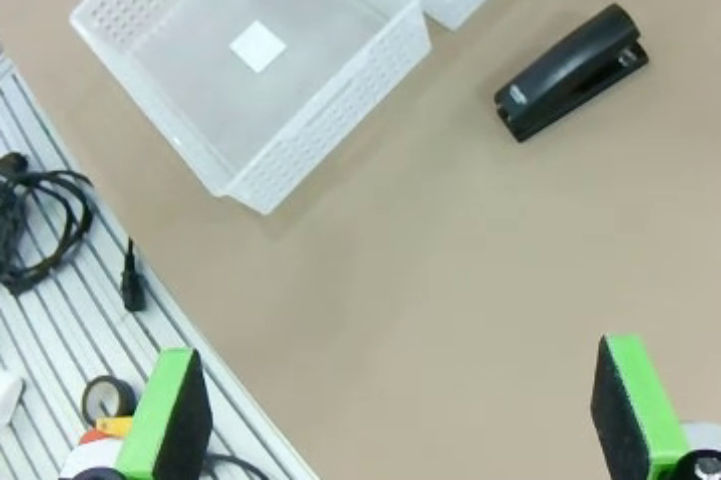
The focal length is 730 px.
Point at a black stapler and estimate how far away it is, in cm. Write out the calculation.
Pixel: (601, 53)
Endpoints: (503, 118), (636, 28)
Span in the image = sqrt((636 - 503)**2 + (118 - 28)**2) = 161 px
Real span ~ 11.5 cm
Distance from the camera = focal length * real span / span in the image = 730 * 11.5 / 161 = 52.1 cm
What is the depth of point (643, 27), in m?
0.54
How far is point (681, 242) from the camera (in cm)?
46.2
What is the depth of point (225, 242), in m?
0.57
